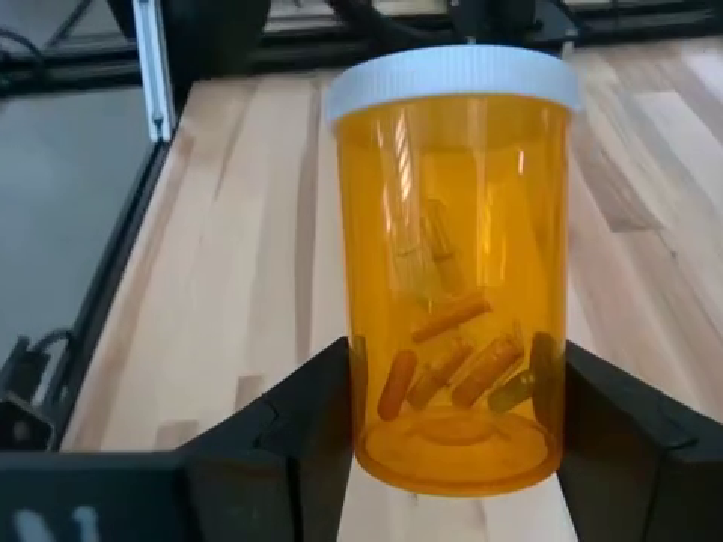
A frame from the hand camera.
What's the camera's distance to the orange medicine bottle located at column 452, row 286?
72 mm

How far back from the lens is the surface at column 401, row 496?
248 mm

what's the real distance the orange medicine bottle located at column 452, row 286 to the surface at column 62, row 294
424 mm

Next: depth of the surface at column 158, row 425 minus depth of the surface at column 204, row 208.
-123 mm

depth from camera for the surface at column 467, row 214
71 mm

